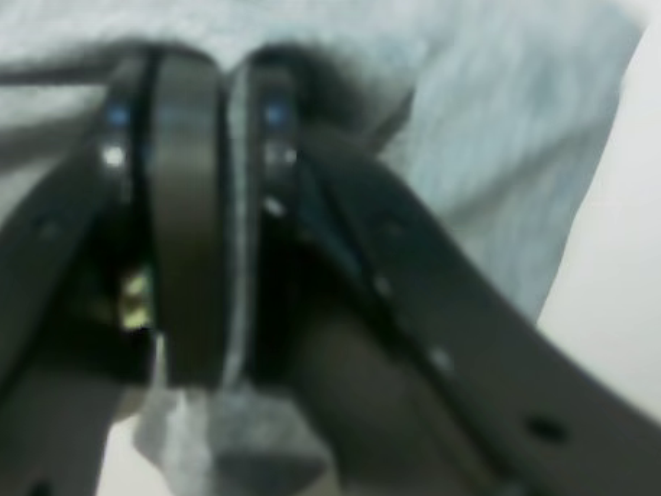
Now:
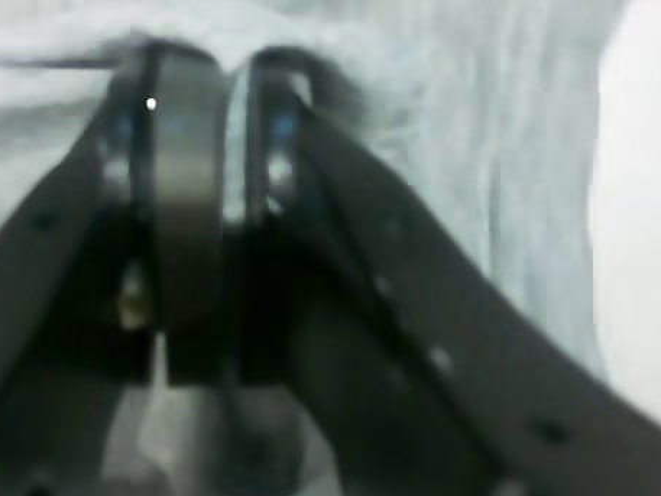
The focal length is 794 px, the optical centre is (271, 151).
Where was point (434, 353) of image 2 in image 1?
on the gripper
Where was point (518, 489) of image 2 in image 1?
on the gripper
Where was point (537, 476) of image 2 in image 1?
on the gripper
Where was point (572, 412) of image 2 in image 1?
on the gripper
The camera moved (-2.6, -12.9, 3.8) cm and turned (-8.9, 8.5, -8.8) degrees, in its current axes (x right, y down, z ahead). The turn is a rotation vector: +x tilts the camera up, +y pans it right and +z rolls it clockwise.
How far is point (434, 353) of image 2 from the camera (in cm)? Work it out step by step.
In image 1: it moves with the camera, so can't triangulate
Depth by eye ≈ 6.7 cm
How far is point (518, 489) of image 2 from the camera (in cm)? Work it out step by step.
In image 1: it moves with the camera, so can't triangulate
Depth by eye ≈ 5.3 cm
